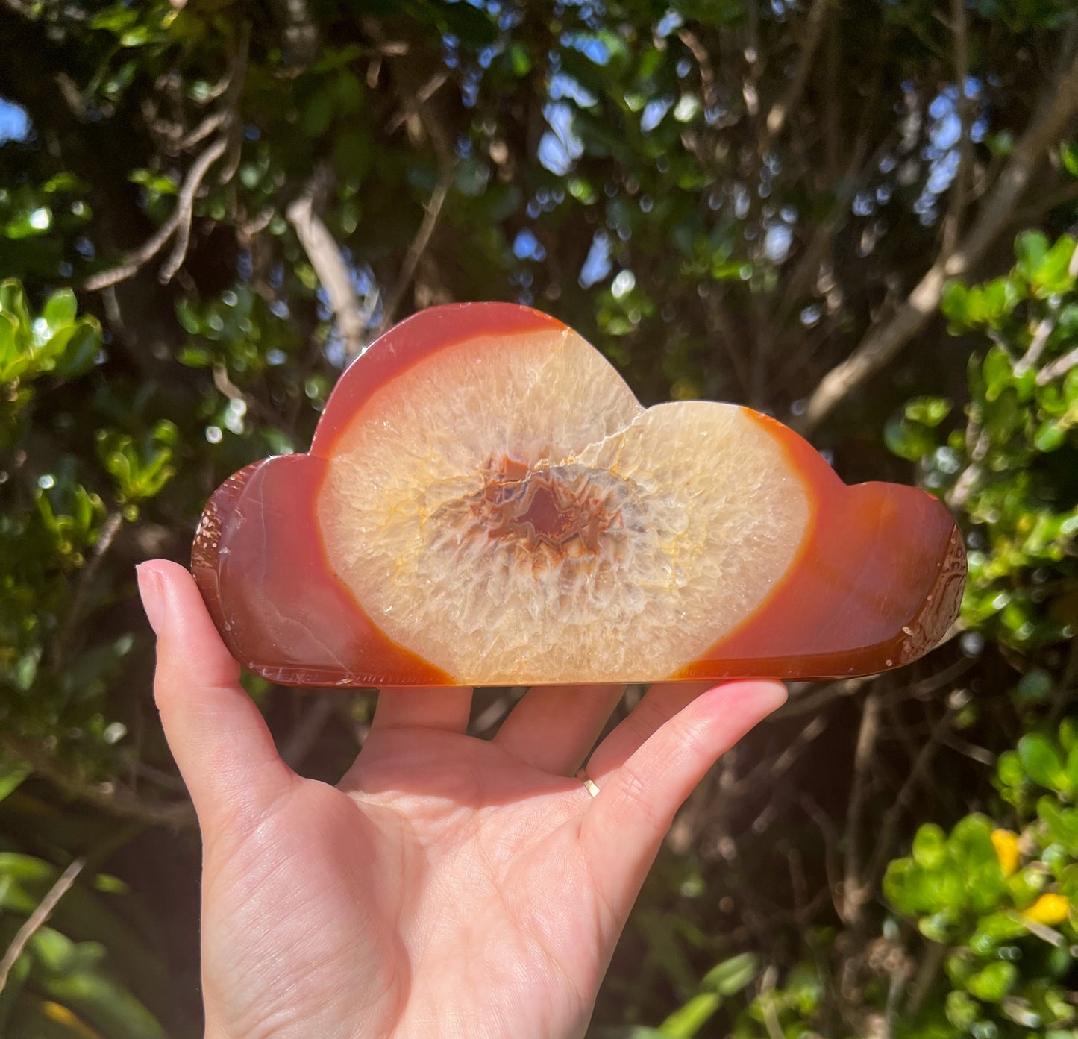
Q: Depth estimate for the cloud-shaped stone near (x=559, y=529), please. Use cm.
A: About 24.0 centimeters.
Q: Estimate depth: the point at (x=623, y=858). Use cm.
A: About 23.7 centimeters.
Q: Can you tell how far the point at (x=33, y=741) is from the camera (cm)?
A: About 26.0 centimeters.
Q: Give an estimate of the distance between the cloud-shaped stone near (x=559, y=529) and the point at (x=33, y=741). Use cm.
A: About 14.8 centimeters.
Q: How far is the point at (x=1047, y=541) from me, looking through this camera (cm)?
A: About 26.3 centimeters.
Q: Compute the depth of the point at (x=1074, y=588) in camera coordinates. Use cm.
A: About 28.3 centimeters.
